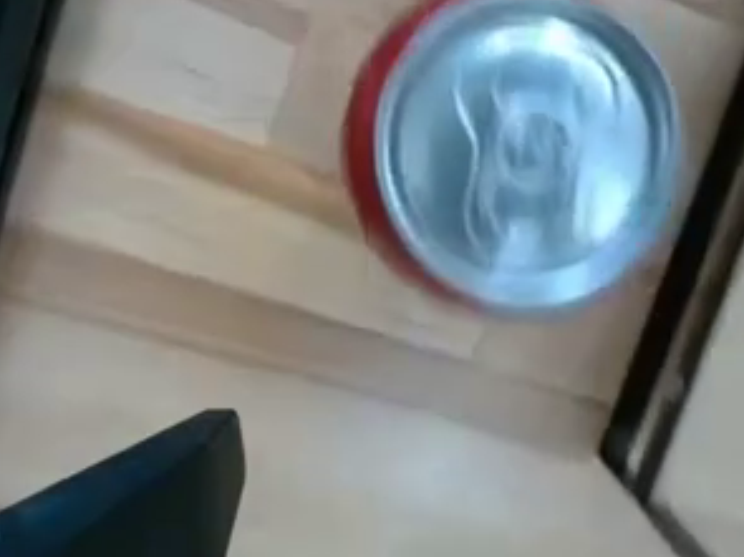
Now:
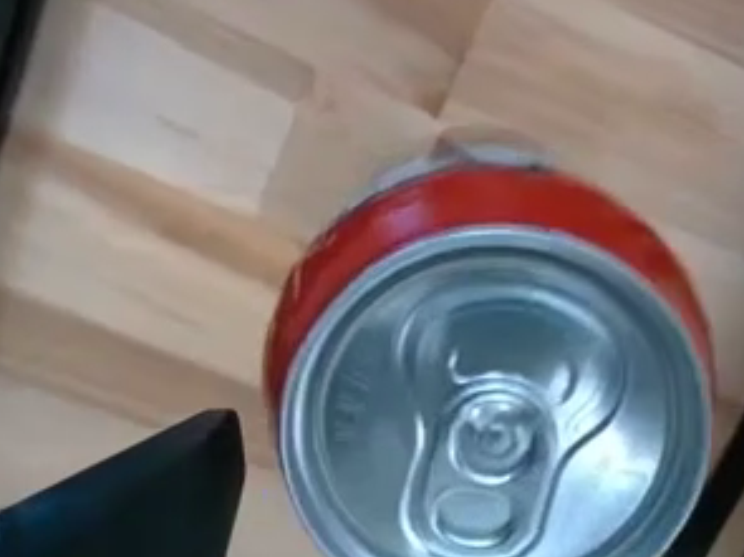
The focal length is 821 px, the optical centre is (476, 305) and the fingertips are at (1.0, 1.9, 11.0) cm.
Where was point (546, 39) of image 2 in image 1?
out of view
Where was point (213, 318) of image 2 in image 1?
[231, 239]
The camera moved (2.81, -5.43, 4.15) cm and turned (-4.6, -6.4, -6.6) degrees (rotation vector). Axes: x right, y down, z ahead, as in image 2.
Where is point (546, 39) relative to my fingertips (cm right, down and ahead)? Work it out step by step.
Match in image 1: out of view, so can't triangulate
Depth ≈ 20.7 cm
Right of the camera = (x - centre x) · depth / focal length = (546 - 476) · 20.7 / 821 = 1.8 cm
Down from the camera = (y - centre y) · depth / focal length = (39 - 305) · 20.7 / 821 = -6.7 cm
Offset = (right, down, depth) - fingertips = (1.8, -6.7, 20.7) - (1.0, 1.9, 11.0) = (0.8, -8.6, 9.7) cm
Is that point where the fingertips would close? no
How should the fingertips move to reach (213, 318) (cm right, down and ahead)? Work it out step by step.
Match in image 1: (231, 239)
Lens distortion: small
With the camera's turn undone = (231, 239) rotated by (4.6, 6.4, 6.6) degrees = (339, 153)
Parallax in y = 153 - 318 = -165 px
Pixels from centre = 153 - 305 = -152 px
Depth = (focal length · move down - pixels from centre · move ahead) / parallax = (821 · (-5.43) - (-152) · 4.15) / (-165) = (-4458.03 - (-630.8)) / (-165) = -3827.23 / (-165) = 23.2 cm
Right of the camera = (x - centre x) · depth / focal length = (213 - 476) · 23.2 / 821 = -7.4 cm
Down from the camera = (y - centre y) · depth / focal length = (318 - 305) · 23.2 / 821 = 0.4 cm
Offset = (right, down, depth) - fingertips = (-7.4, 0.4, 23.2) - (1.0, 1.9, 11.0) = (-8.4, -1.5, 12.2) cm
Is that point where the fingertips would close? no
